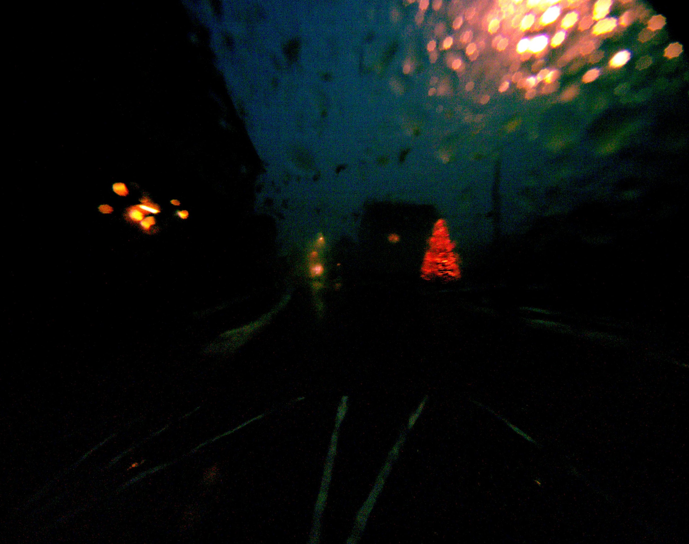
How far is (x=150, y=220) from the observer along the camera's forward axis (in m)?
6.62

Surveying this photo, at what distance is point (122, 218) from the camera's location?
5.66 meters

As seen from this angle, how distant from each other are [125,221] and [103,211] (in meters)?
0.48

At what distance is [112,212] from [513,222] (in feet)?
24.4

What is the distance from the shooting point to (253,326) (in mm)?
7026

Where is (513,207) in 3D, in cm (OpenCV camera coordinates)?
(85, -34, 123)

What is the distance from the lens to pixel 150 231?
660 centimetres

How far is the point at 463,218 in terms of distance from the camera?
53.5 inches

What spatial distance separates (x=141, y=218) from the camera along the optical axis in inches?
248

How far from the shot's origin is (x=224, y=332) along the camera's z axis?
6211 millimetres

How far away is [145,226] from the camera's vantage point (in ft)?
21.0

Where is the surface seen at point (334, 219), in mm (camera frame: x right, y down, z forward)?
(-671, -3139, 13855)

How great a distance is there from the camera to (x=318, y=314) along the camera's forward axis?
924cm

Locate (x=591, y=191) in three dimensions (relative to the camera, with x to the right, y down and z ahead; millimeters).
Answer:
(9673, -3276, 9540)
